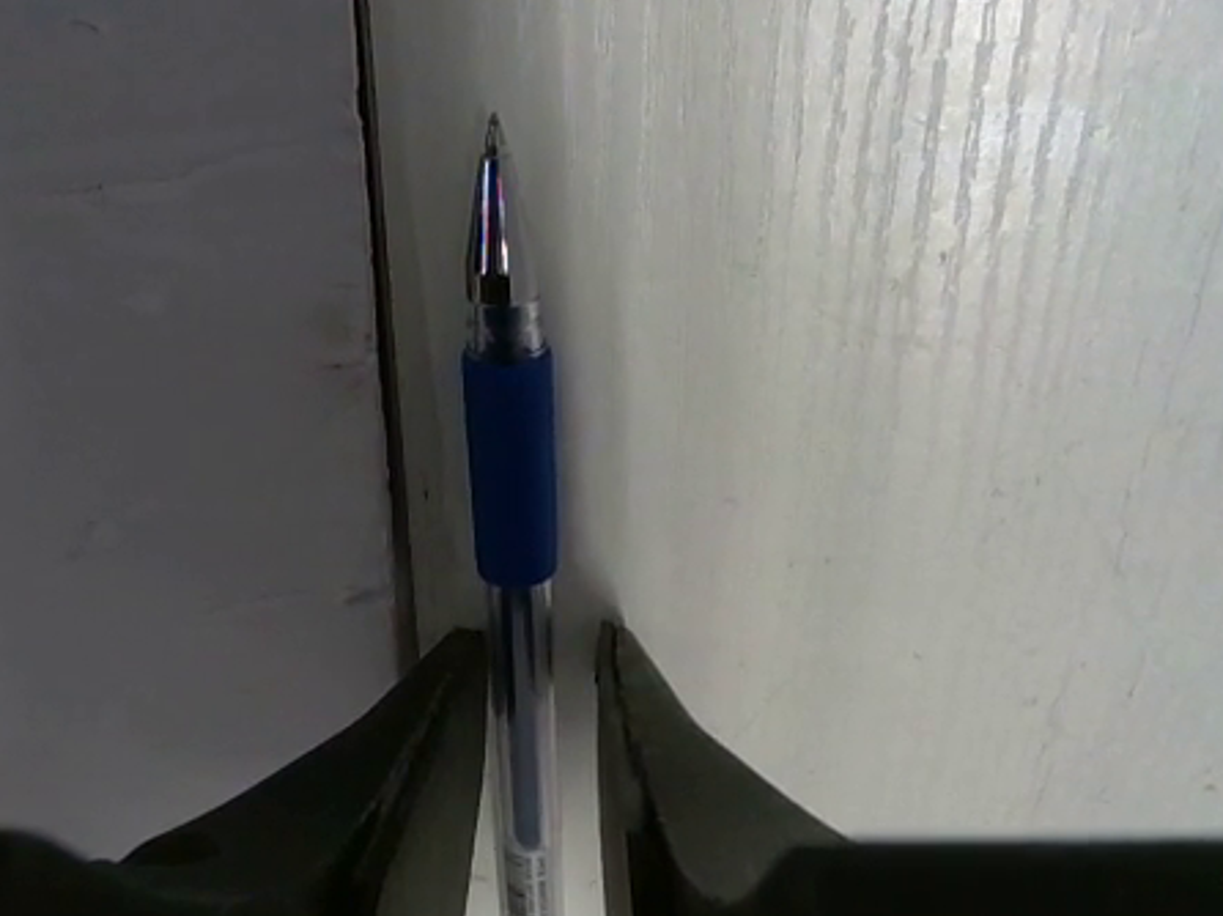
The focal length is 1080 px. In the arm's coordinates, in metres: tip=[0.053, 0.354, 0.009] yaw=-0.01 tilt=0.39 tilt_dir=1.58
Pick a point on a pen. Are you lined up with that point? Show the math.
Pen: pixel (508, 360)
Spot straight below the gripper: (539, 654)
Error right in the picture ≈ -0.003 m
Error up in the picture ≈ 0.045 m
Picture right, in the arm's axes = (cos(yaw), sin(yaw)) = (cos(-0.01), sin(-0.01)) = (1.000, -0.010)
Picture up, in the arm's axes = (-sin(yaw), cos(yaw)) = (0.010, 1.000)
Move = error right · picture right + error up · picture up = -0.003 · (1.000, -0.010) + 0.045 · (0.010, 1.000) = (-0.003, 0.045) m
Target = tip + move = (0.053, 0.354) + (-0.003, 0.045) = (0.050, 0.399) m
Distance to move = √((-0.003)² + 0.045²) = 0.045 m
Lined up (within 0.02 m)? 0.045 ≥ 0.02, so no
